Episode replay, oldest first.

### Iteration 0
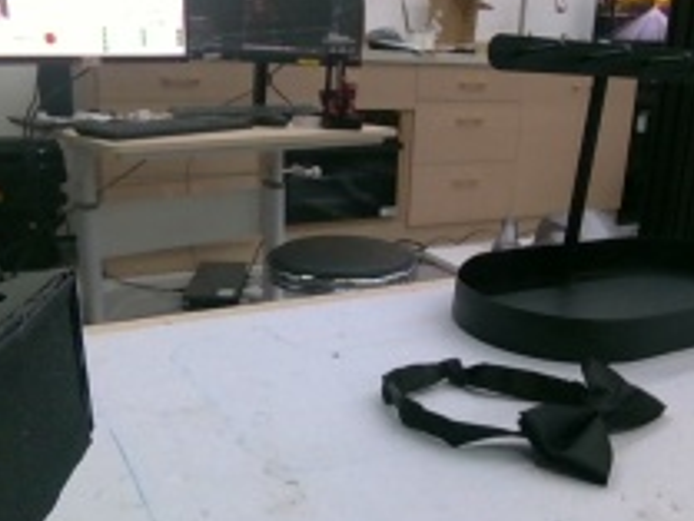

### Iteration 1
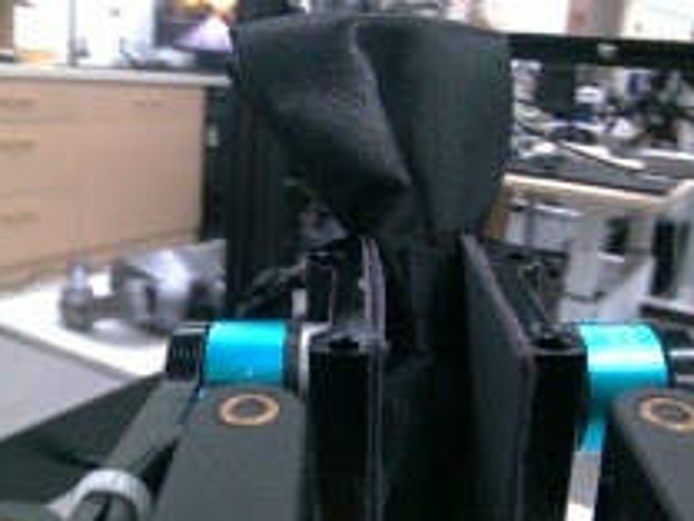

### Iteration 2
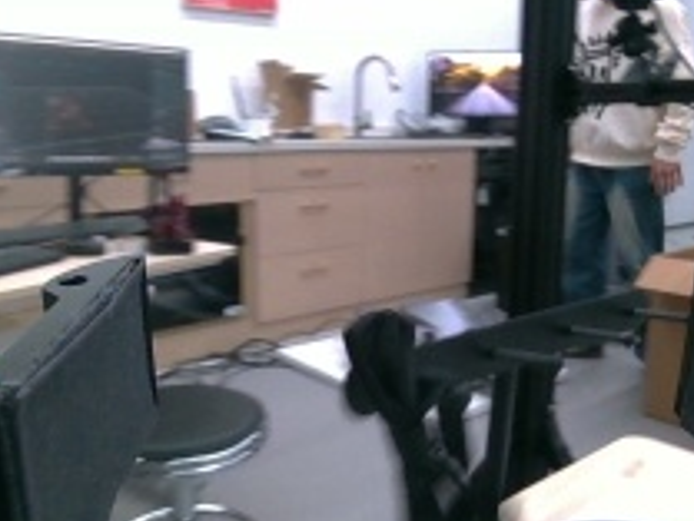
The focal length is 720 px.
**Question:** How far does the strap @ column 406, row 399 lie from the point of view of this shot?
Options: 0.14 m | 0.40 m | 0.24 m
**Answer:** 0.40 m

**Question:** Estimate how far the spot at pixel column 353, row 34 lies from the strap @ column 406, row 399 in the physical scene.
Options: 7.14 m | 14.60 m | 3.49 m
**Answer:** 3.49 m

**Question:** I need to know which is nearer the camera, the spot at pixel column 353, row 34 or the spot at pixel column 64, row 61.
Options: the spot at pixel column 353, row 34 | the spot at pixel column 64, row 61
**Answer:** the spot at pixel column 64, row 61

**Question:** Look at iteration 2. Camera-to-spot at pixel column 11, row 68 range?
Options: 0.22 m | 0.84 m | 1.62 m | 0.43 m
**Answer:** 1.62 m

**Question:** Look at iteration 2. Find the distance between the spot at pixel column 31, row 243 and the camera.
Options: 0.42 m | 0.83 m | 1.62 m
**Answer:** 1.62 m

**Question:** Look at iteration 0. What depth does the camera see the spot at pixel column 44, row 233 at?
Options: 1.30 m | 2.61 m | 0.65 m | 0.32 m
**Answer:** 2.61 m

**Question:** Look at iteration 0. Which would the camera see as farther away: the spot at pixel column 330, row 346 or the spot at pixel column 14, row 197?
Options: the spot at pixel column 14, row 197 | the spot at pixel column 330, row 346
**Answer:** the spot at pixel column 14, row 197

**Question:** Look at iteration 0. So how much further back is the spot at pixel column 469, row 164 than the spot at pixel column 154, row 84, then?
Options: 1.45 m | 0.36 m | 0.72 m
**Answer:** 0.72 m

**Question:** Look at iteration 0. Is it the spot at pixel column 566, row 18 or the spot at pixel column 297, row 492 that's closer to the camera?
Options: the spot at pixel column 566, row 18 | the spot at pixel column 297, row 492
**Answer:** the spot at pixel column 297, row 492

